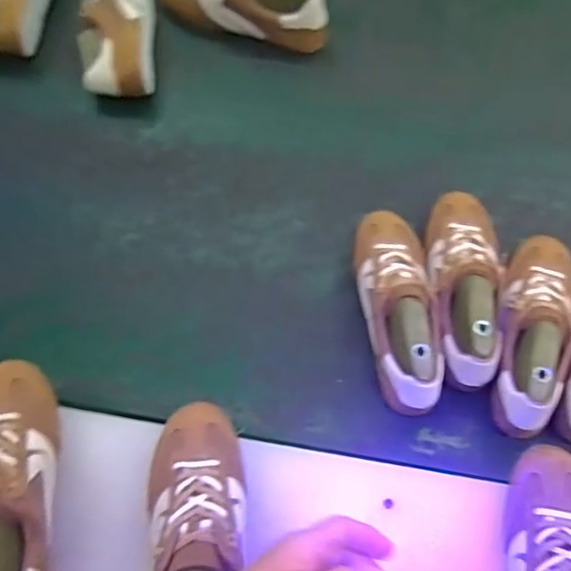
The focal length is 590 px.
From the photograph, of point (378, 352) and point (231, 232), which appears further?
point (231, 232)

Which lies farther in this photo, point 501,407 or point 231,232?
point 231,232

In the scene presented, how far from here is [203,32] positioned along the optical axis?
3.069 ft

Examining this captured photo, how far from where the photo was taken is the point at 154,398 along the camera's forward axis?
2.063ft

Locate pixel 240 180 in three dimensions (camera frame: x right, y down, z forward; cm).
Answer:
(-5.5, -13.1, 79.6)

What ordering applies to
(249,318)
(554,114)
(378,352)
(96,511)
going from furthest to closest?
1. (554,114)
2. (249,318)
3. (378,352)
4. (96,511)

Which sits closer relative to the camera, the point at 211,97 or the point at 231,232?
the point at 231,232

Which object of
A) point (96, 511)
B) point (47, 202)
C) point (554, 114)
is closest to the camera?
point (96, 511)

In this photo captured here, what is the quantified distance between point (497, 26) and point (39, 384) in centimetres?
77.3

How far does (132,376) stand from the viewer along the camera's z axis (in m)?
0.639

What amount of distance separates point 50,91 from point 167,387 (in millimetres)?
520

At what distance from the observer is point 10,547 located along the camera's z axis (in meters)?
0.467

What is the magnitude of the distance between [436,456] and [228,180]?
0.437 m

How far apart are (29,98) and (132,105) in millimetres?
168

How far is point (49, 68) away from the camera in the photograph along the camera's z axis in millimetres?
925

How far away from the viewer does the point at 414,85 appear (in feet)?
2.817

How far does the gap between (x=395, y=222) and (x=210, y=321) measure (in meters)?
0.250

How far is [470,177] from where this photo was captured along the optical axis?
31.09 inches

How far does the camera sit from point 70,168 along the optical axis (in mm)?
883

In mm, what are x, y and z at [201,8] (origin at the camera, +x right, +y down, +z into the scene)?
(-116, -391, 926)

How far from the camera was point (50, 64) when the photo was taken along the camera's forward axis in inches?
36.47

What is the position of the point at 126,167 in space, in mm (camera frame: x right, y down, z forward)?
(-205, -150, 825)

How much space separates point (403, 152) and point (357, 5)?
27.9cm
